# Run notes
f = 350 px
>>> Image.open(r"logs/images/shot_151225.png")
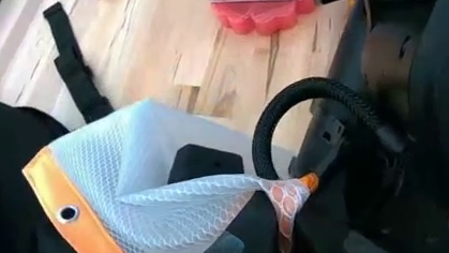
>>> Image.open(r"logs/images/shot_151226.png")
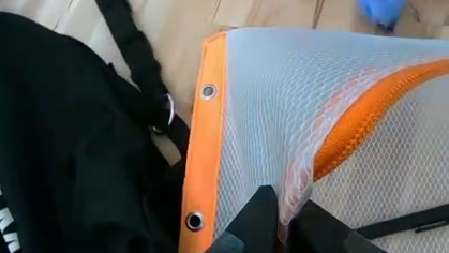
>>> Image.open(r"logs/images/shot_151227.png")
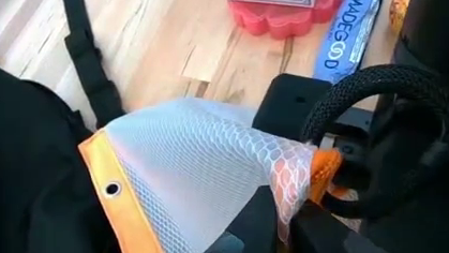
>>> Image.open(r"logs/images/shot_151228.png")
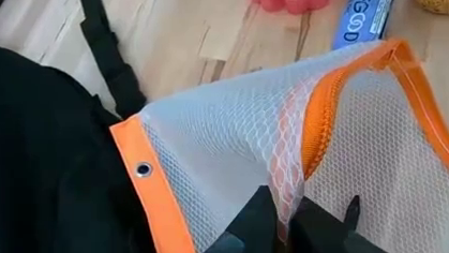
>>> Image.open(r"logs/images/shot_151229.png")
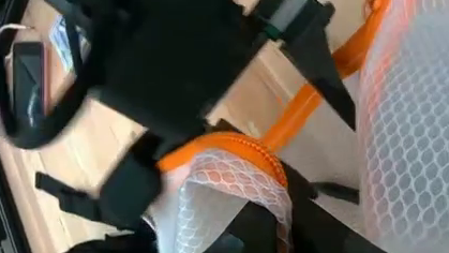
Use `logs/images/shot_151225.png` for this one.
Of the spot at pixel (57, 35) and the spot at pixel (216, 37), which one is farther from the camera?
spot at pixel (57, 35)
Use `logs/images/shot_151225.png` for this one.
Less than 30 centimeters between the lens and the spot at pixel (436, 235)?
yes
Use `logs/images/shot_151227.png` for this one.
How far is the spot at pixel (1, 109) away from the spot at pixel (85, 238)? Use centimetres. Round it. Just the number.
14
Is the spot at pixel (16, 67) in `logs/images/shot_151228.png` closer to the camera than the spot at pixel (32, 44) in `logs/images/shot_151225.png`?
yes
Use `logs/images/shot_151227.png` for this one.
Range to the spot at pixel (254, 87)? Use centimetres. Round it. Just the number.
34
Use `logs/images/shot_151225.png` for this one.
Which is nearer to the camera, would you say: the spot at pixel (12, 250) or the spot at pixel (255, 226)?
spot at pixel (255, 226)
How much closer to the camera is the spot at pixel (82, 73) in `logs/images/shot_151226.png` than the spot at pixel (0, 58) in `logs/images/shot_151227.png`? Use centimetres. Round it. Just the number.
14
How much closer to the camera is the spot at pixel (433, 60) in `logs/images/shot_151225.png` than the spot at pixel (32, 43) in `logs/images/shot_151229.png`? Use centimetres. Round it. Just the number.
45
